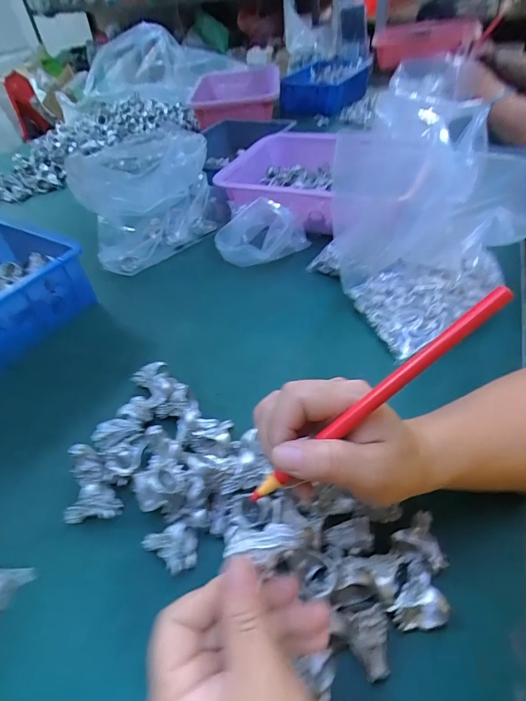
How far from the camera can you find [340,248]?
49.7 centimetres

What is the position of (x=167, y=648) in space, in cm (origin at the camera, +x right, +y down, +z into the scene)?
(-4.3, 13.5, 17.6)

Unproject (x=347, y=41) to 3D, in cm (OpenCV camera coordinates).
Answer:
(17.2, -62.9, 79.4)

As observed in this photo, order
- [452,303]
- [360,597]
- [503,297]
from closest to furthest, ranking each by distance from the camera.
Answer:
1. [503,297]
2. [360,597]
3. [452,303]

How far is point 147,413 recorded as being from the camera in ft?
1.24

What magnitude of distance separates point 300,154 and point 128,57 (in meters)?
1.20

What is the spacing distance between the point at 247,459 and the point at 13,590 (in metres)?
0.20

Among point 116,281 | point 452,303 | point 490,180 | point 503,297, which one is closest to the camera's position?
point 503,297

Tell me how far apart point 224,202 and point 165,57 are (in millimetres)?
1033

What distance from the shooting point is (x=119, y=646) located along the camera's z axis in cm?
27.0

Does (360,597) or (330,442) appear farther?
(360,597)

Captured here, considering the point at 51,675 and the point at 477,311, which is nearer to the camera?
the point at 477,311

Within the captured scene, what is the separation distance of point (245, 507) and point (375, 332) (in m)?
0.24

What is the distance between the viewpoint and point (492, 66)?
0.74 m

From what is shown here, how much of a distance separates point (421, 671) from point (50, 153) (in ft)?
3.55

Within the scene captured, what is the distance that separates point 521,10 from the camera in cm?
113.9

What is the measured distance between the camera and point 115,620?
0.911 ft

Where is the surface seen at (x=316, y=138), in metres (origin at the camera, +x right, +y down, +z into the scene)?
(0.089, -0.352, 0.645)

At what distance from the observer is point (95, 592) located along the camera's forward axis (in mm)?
289

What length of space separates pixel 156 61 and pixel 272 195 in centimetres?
118.6

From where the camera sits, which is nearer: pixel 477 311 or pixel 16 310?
pixel 477 311

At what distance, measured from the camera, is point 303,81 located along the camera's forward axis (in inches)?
32.18

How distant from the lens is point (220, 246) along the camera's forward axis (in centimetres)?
56.2
